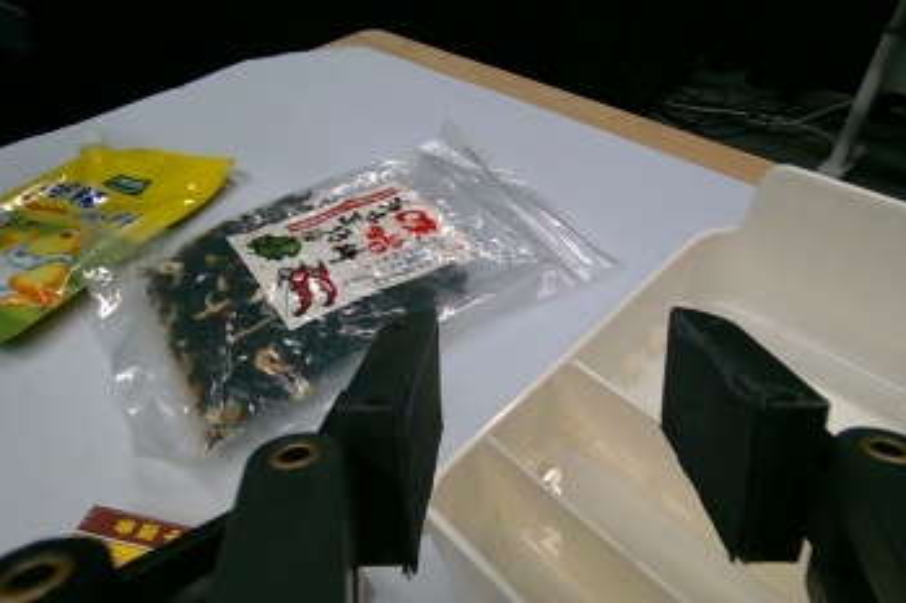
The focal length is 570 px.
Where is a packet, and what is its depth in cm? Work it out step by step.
Position in the image: (416, 235)
Edge pixels: (117, 382), (547, 205)
Size in the image = √((547 − 117)² + (382 − 205)²) = 465 px
Real size ≈ 28.2 cm
Distance = focal length × real size / size in the image = 570 × 28.2 / 465 = 34.6 cm
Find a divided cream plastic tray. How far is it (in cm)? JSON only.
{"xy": [896, 300], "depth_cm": 26.0}
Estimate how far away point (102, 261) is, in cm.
35.7
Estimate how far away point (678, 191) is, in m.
0.417
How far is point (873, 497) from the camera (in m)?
0.057
